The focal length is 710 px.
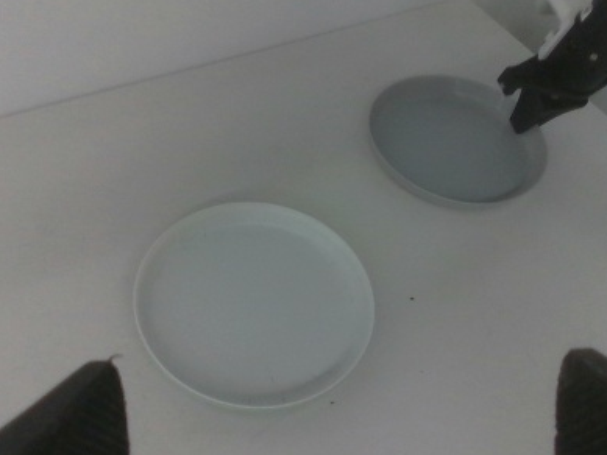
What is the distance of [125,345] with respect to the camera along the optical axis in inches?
21.40

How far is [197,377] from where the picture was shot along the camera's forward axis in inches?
20.78

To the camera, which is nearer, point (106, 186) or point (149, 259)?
point (149, 259)

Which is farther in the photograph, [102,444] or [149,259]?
[149,259]

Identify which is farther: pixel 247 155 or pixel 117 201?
pixel 247 155

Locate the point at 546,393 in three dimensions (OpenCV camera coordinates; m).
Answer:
(0.197, 0.135, 0.570)

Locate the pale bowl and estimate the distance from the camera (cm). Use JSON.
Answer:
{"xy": [253, 303], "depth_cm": 58.3}

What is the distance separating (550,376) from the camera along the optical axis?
1.905 feet

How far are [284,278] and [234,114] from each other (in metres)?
0.22

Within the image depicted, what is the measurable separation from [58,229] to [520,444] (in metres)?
0.41

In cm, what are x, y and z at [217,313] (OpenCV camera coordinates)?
(-6.9, 7.0, 57.0)

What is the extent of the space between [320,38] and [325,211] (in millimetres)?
278

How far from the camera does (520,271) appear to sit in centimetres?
65.0

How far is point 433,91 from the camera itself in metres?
0.79

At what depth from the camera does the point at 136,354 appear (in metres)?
0.54

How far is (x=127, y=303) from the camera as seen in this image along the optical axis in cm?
56.9

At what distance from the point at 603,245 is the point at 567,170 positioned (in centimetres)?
10.2

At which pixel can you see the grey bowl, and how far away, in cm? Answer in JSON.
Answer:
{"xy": [459, 142], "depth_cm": 75.1}

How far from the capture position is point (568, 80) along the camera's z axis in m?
0.63
